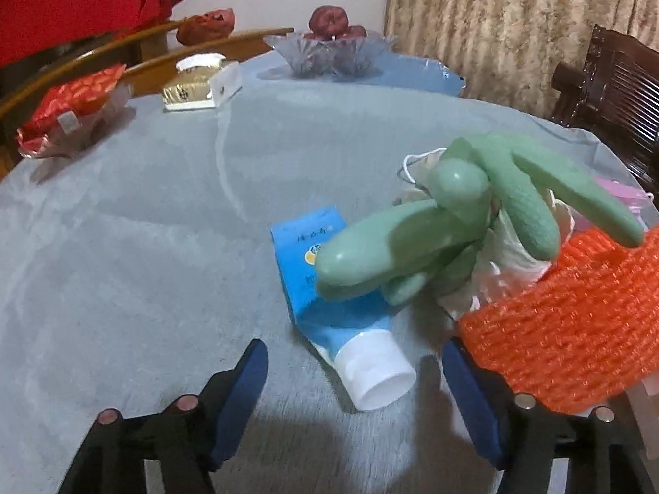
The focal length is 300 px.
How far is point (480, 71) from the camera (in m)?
1.642
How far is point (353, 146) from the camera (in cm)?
27.4
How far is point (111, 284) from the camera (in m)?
0.151
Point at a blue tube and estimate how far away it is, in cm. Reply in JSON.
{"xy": [351, 336], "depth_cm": 12.1}
